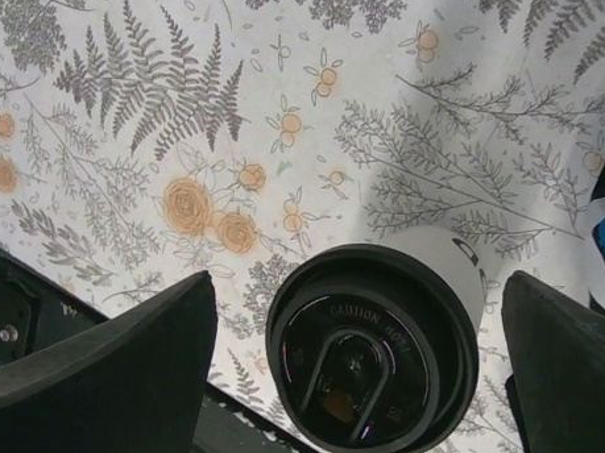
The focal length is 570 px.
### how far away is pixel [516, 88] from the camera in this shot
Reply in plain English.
Pixel [516, 88] appears at a camera distance of 280mm.

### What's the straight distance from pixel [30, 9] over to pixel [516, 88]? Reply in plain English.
Straight-line distance, pixel [30, 9] to pixel [516, 88]: 342mm.

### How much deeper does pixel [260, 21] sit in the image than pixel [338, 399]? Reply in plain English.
Seen from the camera, pixel [260, 21] lies further off than pixel [338, 399] by about 114mm.

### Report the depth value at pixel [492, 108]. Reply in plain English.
Pixel [492, 108] has a depth from the camera of 288mm.

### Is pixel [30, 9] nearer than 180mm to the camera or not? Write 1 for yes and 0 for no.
0

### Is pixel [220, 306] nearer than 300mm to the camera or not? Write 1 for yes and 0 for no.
0

